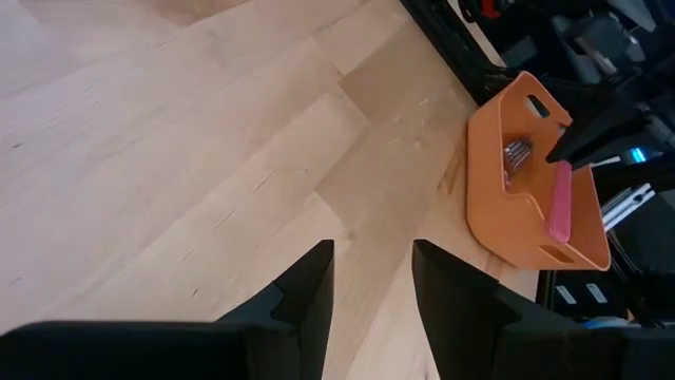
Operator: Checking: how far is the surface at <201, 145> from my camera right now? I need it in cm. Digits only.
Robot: 21.1
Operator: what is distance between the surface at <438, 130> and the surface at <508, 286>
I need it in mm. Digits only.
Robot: 186
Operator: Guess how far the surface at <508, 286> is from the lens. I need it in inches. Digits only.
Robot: 14.4
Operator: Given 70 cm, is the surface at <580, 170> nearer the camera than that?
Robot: yep
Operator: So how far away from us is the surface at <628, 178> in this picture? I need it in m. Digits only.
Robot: 0.438
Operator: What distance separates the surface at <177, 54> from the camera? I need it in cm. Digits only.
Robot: 22.0
